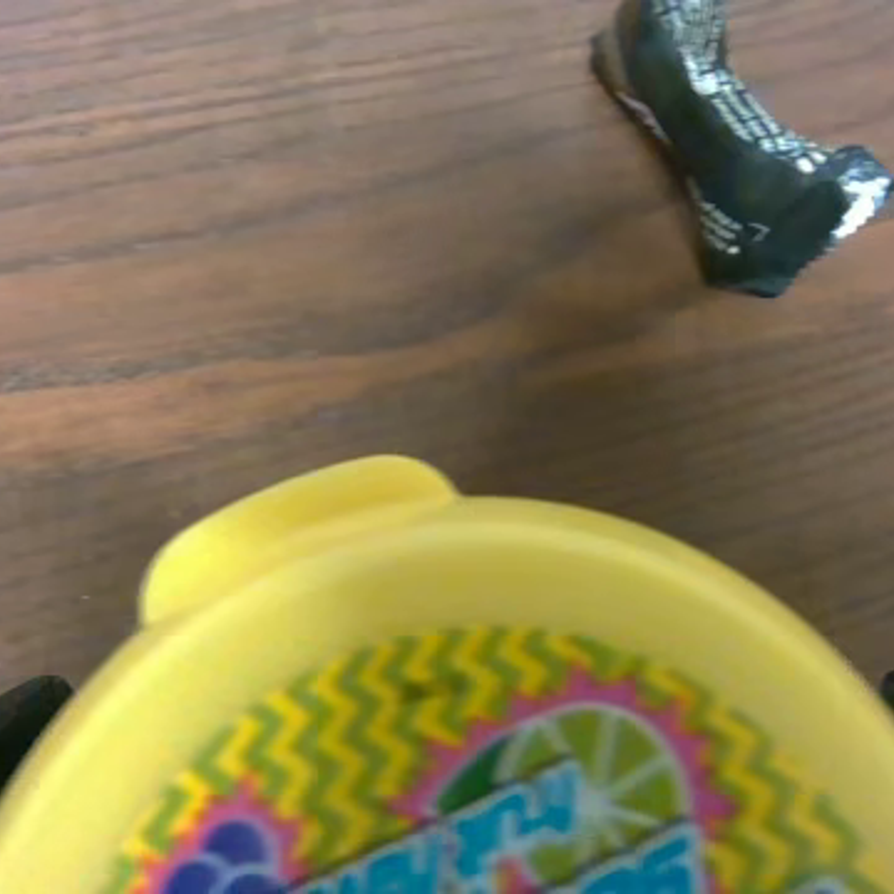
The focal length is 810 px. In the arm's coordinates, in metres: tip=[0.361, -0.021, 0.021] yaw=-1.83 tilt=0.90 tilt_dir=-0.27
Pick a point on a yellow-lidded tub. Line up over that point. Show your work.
Yellow-lidded tub: at (445, 691)
Going straight down, the gripper lands at: (467, 738)
Offset right in the image ~ -0.002 m
Offset up in the image ~ 0.000 m
Image right, in the arm's axes = (cos(yaw), sin(yaw)) = (cos(-1.83), sin(-1.83)) = (-0.256, -0.967)
Image up, in the arm's axes = (-sin(yaw), cos(yaw)) = (0.967, -0.256)
Move = offset right * image right + offset up * image up = -0.002 * (-0.256, -0.967) + 0.000 * (0.967, -0.256) = (0.001, 0.002) m
Target = tip + move = (0.361, -0.021) + (0.001, 0.002) = (0.362, -0.019) m
Length of the move = sqrt(0.001**2 + 0.002**2) = 0.002 m
Already lined up (within 0.02 m)? 0.002 < 0.02, so yes
